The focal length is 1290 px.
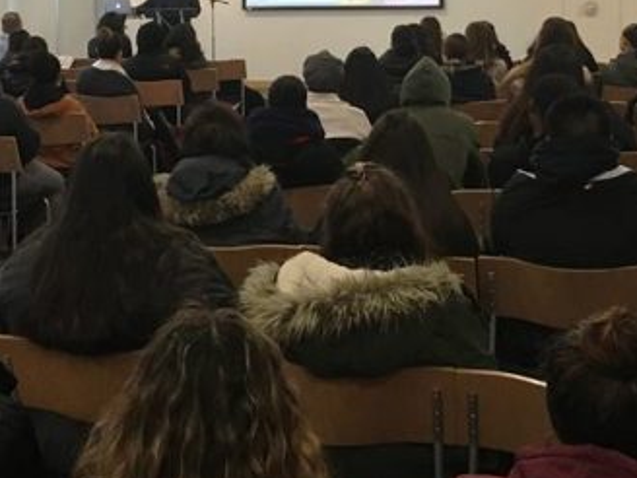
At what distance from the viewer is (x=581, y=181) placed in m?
3.78

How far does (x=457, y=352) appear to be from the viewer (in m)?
2.61

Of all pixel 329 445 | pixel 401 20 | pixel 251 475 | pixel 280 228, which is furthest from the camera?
pixel 401 20

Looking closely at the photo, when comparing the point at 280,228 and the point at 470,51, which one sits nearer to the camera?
the point at 280,228

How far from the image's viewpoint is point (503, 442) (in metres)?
2.56

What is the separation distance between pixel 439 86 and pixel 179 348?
165 inches

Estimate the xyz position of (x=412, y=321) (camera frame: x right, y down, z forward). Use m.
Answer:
(0.18, 0.16, 2.56)

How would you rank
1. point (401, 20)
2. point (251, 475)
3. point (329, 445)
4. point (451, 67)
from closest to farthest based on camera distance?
point (251, 475) < point (329, 445) < point (451, 67) < point (401, 20)

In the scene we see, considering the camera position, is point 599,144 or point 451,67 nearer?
point 599,144

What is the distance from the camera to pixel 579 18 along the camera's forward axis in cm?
1682

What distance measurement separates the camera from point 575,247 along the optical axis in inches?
148

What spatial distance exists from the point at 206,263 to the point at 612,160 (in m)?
1.36

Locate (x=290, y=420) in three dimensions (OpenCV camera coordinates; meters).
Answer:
(-0.04, 0.23, 1.66)

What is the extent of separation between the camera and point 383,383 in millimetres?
2571

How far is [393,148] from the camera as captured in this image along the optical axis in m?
4.06

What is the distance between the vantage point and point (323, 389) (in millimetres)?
2587

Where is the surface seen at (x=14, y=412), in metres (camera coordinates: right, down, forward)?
(-0.53, 0.30, 2.25)

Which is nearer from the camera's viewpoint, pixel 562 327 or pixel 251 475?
pixel 251 475

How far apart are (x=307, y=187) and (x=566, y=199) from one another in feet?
5.16

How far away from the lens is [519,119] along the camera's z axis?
5.76 meters

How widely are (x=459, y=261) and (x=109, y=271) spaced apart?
115 cm

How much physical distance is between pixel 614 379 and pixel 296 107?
11.6ft

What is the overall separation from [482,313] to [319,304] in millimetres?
1225
